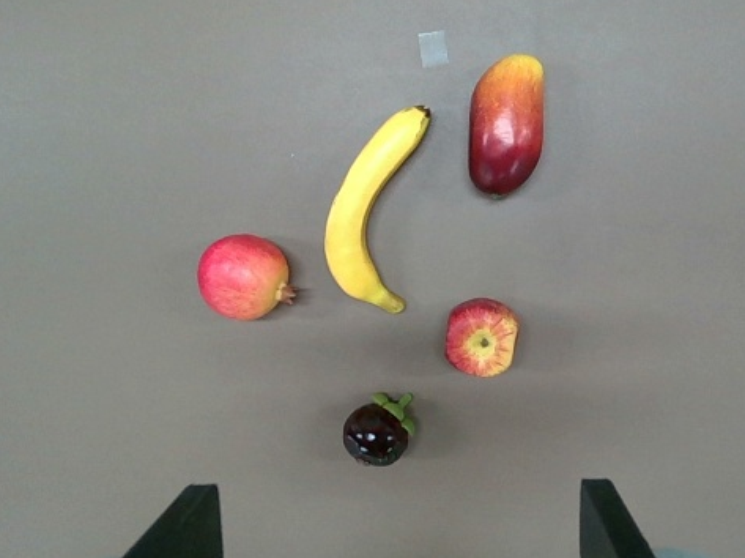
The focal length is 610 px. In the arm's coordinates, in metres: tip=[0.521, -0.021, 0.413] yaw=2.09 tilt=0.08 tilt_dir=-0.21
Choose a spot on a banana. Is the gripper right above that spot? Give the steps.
Banana: pixel (391, 147)
Going straight down, the gripper lands at: (454, 266)
Gap right in the picture ≈ -0.052 m
Gap up in the picture ≈ 0.111 m
Picture right, in the arm's axes = (cos(yaw), sin(yaw)) = (cos(2.09), sin(2.09)) = (-0.496, 0.868)
Picture up, in the arm's axes = (-sin(yaw), cos(yaw)) = (-0.868, -0.496)
Move = gap right × picture right + gap up × picture up = -0.052 × (-0.496, 0.868) + 0.111 × (-0.868, -0.496) = (-0.071, -0.100) m
New position = tip + move = (0.521, -0.021) + (-0.071, -0.100) = (0.450, -0.121) m
Length of the move = √((-0.071)² + (-0.100)²) = 0.123 m
Lined up (within 0.02 m)? 0.123 ≥ 0.02, so no
